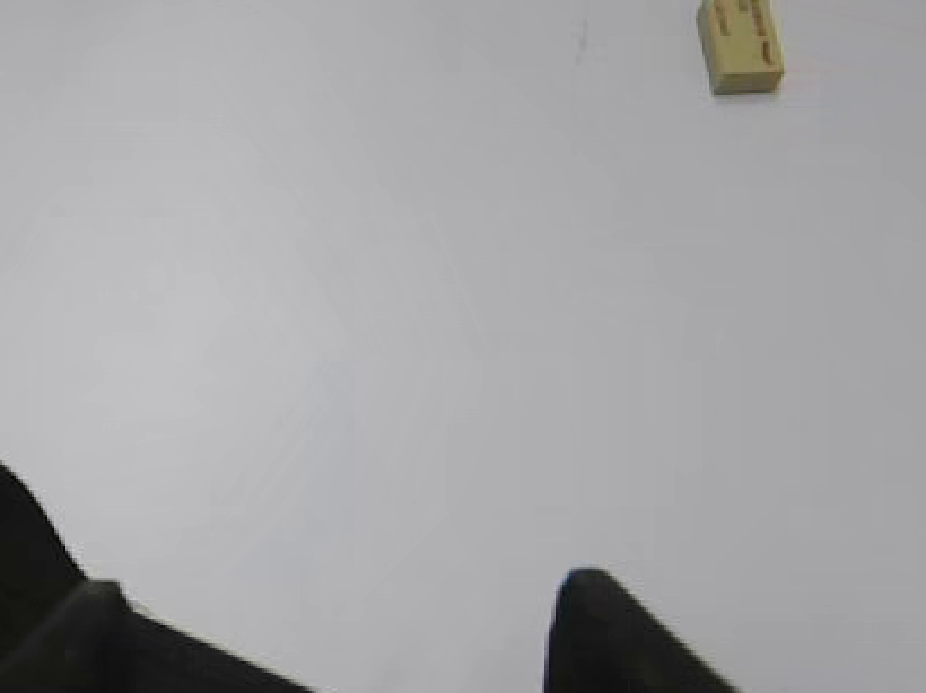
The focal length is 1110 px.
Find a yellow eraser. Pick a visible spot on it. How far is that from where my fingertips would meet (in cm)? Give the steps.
Where the fingertips would meet: at (348, 659), depth ≈ 12.1 cm
Yellow eraser: at (739, 28), depth ≈ 36.4 cm
Ahead = object depth - fingertip depth = 36.4 - 12.1 = 24.3 cm
Right of the fingertips ≈ 12.5 cm
Down from the fingertips ≈ -15.6 cm
Straight-line distance = √(ahead² + right² + down²) = √(24.3² + 12.5² + (-15.6)²) = 31.5 cm
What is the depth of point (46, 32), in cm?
36.8
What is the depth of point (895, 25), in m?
0.377
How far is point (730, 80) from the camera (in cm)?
36.1
